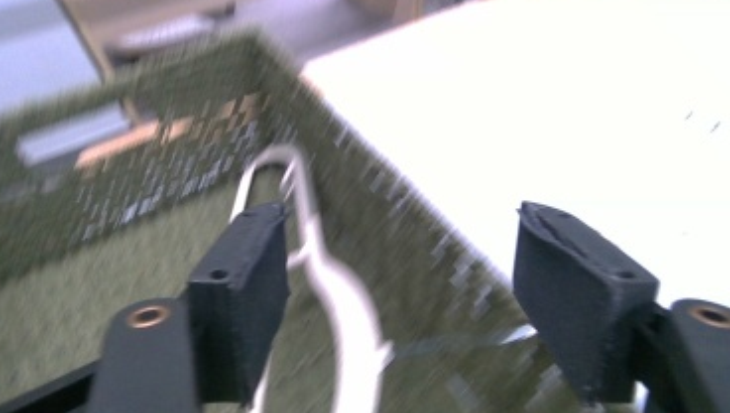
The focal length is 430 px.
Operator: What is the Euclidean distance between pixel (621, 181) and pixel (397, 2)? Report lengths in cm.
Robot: 172cm
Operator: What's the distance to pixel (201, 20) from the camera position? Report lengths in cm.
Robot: 178cm
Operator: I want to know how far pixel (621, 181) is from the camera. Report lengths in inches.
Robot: 14in
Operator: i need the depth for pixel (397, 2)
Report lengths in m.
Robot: 1.84m
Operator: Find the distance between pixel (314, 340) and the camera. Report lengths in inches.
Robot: 11in
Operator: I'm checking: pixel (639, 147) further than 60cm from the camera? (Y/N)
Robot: N
